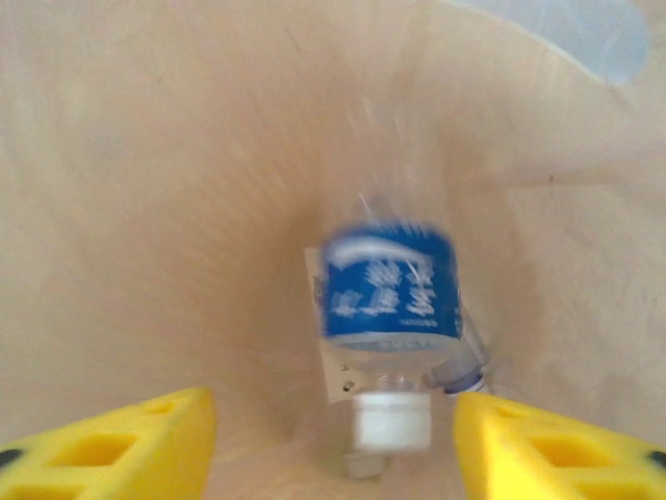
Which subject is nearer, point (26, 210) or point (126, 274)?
point (26, 210)

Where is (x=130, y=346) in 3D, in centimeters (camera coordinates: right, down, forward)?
(-11.0, 5.0, 22.1)

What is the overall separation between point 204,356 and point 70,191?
0.487 ft

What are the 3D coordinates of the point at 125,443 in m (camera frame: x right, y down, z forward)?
(-0.036, 0.033, 0.071)

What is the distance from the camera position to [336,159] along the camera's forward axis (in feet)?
0.95

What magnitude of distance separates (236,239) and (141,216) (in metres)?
0.10

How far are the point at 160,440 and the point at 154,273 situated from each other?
7.53 inches

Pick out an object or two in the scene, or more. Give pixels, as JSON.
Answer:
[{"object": "blue-labelled bottle", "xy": [389, 286]}]

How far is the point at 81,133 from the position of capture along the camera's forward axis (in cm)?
17.5

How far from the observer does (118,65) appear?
0.560 feet

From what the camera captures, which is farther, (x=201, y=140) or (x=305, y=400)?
(x=305, y=400)

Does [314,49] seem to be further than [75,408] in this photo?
Yes

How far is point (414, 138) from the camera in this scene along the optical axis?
25.3 centimetres

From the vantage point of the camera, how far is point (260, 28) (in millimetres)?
186

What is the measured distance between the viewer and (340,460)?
29.9 cm

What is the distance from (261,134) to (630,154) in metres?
0.18

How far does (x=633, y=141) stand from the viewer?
0.437 feet

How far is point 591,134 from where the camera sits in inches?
5.90
